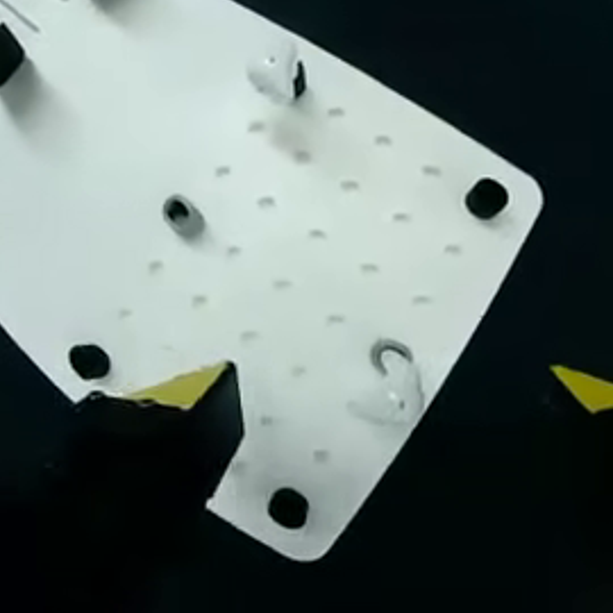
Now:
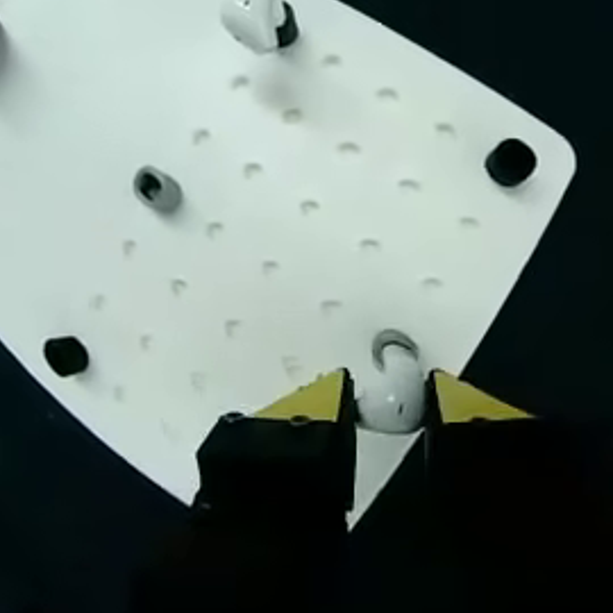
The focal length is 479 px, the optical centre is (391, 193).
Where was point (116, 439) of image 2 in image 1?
hidden
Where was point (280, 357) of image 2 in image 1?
[290, 363]
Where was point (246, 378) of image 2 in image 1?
[259, 381]
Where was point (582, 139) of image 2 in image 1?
[550, 178]
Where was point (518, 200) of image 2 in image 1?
[493, 231]
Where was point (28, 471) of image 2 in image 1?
[38, 476]
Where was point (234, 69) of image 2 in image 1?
[252, 115]
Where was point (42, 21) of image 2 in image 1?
[71, 60]
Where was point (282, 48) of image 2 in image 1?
[295, 100]
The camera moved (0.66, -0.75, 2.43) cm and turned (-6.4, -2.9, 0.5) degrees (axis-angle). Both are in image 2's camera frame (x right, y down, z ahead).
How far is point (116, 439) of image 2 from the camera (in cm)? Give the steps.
In image 1: hidden, so can't triangulate
Depth by eye ≈ 11.7 cm
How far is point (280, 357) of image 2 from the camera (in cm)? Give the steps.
In image 1: (290, 363)
Lens distortion: too large to triangulate
Depth by eye ≈ 12.5 cm
